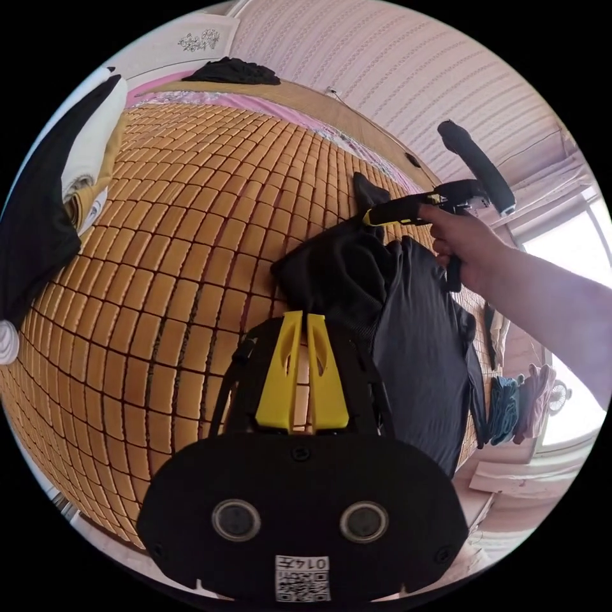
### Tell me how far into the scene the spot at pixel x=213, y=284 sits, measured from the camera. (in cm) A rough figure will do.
17 centimeters

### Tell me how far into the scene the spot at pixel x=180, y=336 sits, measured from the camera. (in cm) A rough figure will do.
14 centimeters

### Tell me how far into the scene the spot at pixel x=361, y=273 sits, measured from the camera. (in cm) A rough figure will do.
24 centimeters

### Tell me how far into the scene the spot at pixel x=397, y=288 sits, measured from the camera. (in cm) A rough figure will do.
30 centimeters

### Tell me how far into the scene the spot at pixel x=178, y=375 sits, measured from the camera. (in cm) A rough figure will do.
14 centimeters

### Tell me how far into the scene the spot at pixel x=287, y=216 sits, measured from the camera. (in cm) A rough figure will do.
24 centimeters

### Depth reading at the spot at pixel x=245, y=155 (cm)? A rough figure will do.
24 centimeters

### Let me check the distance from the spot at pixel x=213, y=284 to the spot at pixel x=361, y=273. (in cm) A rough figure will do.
18 centimeters

